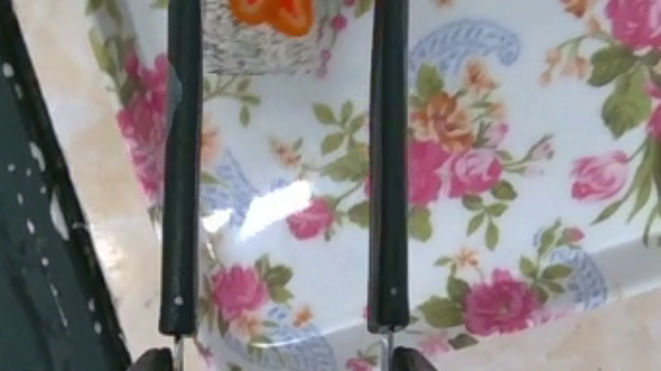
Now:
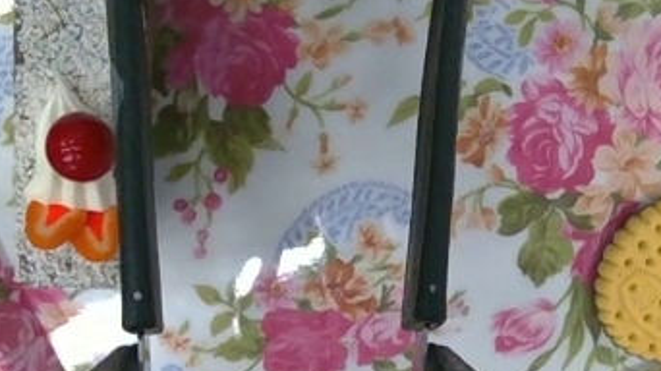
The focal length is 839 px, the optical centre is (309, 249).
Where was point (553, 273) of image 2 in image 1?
[631, 127]
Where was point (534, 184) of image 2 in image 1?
[625, 40]
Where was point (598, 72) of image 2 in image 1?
out of view
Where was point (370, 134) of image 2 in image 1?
out of view
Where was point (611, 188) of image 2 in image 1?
out of view
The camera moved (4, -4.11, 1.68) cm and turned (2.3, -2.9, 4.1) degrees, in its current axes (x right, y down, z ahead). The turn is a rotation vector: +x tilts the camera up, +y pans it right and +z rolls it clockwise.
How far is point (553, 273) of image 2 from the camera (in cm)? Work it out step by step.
Same point in image 1: (631, 127)
Lens distortion: small
Corrected for the turn = (631, 127) rotated by (-2.3, 2.9, -4.1) degrees = (670, 134)
Shift in y = 134 - 273 = -139 px
Pixels from centre = 134 - 249 = -115 px
Depth = (focal length × move down - pixels from centre × move ahead) / shift = (839 × (-4.11) - (-115) × 1.68) / (-139) = (-3448.29 - (-193.2)) / (-139) = -3255.09 / (-139) = 23.4 cm
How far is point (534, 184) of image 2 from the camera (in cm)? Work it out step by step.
Same point in image 1: (625, 40)
Lens distortion: small
Corrected for the turn = (625, 40) rotated by (-2.3, 2.9, -4.1) degrees = (656, 48)
Shift in y = 48 - 184 = -136 px
Pixels from centre = 48 - 249 = -201 px
Depth = (focal length × move down - pixels from centre × move ahead) / shift = (839 × (-4.11) - (-201) × 1.68) / (-136) = (-3448.29 - (-337.68)) / (-136) = -3110.61 / (-136) = 22.9 cm
